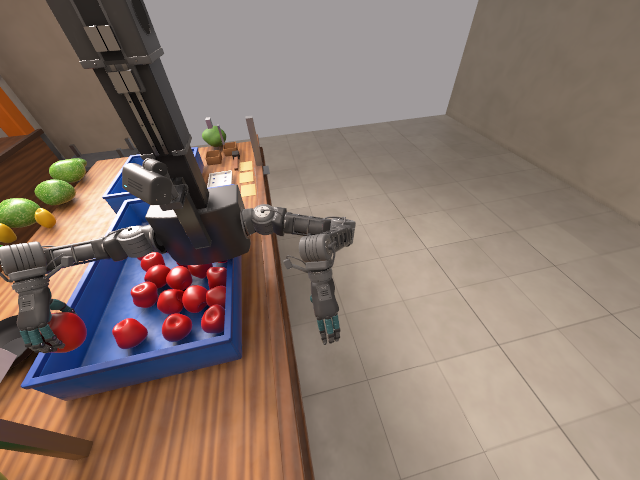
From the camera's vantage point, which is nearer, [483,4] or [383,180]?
[383,180]

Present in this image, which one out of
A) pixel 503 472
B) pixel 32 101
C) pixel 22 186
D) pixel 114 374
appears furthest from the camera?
pixel 32 101

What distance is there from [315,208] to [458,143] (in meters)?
2.867

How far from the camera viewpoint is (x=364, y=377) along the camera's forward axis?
5.633 feet

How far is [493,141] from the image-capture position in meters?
4.193

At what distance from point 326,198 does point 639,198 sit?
3.276 metres

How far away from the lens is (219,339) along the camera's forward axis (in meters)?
0.898

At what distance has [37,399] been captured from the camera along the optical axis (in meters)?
0.952

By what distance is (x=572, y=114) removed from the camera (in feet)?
10.042

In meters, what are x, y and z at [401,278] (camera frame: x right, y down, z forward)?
(0.735, 0.347, 2.291)

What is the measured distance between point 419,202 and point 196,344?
2865 mm

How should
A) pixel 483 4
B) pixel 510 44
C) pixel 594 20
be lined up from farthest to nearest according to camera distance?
pixel 483 4, pixel 510 44, pixel 594 20

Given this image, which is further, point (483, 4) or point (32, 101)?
point (483, 4)

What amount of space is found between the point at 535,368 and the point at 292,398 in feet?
5.895

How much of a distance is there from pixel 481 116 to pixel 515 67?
794 millimetres

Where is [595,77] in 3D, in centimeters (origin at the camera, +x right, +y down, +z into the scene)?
(302.7, -178.5, 279.2)

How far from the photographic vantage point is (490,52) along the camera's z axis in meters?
3.956

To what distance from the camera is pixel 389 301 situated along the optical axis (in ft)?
6.978

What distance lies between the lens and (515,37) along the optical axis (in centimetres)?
354.7

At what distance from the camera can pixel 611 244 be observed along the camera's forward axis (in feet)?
8.171

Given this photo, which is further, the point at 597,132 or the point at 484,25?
the point at 484,25

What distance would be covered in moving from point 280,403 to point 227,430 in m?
0.202

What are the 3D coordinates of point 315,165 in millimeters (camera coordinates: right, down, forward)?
(-68, -1126, 3842)
